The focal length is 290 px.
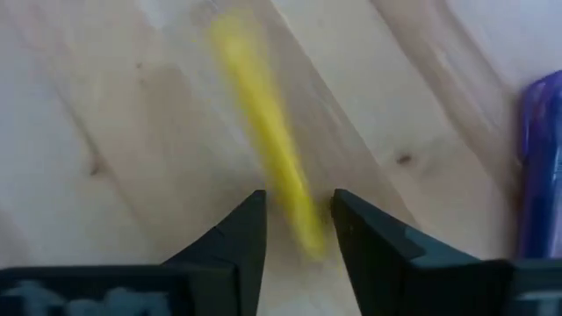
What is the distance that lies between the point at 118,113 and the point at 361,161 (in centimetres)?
9.6

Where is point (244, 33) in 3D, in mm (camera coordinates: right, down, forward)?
(-13, -46, 109)

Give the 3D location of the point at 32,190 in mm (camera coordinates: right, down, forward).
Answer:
(-99, 14, 113)

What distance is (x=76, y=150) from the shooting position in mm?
112

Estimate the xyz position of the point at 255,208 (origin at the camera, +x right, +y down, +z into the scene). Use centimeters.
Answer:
(-0.7, 1.6, 8.6)

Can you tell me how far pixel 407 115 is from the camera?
10.8cm

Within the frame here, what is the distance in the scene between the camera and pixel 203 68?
0.110m

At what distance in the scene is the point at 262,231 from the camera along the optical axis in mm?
84

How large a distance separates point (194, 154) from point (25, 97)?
72 millimetres

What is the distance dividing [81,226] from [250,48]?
0.097 meters

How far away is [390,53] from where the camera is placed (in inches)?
4.23

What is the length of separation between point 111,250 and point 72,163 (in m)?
0.038

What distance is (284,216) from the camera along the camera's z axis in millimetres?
110

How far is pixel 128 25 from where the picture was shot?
0.110 m

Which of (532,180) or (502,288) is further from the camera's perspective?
(532,180)

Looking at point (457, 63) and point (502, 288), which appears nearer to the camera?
point (502, 288)

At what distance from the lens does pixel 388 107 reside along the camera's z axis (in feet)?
0.354

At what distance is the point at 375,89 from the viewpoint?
0.354 ft

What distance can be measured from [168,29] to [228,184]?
0.211 ft

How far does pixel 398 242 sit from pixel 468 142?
6.5cm
